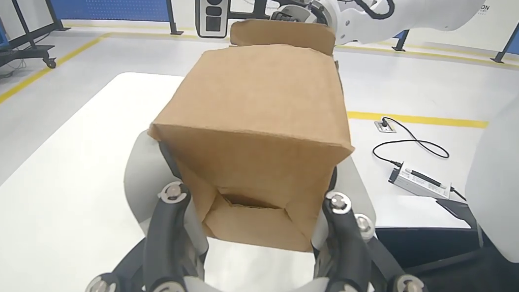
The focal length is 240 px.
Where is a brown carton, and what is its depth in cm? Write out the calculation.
Pixel: (253, 128)
Opposite edges: (150, 127), (347, 155)
Apparent span = √((347 - 150)² + (155 - 127)²) = 199 px
Real span ≈ 7.6 cm
Depth = focal length × real span / apparent span = 240 × 7.6 / 199 = 9.2 cm
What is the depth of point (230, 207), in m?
0.12
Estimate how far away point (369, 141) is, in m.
1.51
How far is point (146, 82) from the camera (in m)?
0.66
